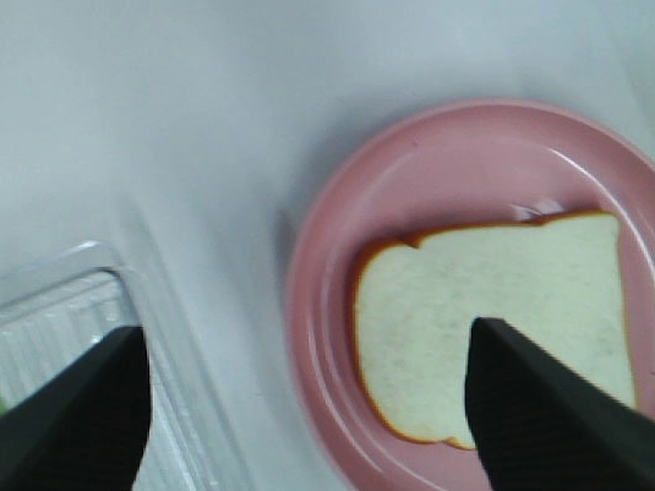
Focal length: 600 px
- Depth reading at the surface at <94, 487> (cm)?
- about 9.4 cm
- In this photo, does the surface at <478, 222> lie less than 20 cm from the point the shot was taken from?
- no
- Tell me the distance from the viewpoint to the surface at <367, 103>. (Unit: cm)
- about 30.5 cm
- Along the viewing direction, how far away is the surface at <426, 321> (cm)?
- about 28.6 cm
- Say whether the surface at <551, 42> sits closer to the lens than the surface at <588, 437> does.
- no
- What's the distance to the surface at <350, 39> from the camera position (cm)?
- about 30.3 cm
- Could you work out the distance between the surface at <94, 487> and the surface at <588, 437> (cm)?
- about 7.1 cm
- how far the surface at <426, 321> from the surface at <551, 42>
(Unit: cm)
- about 16.1 cm
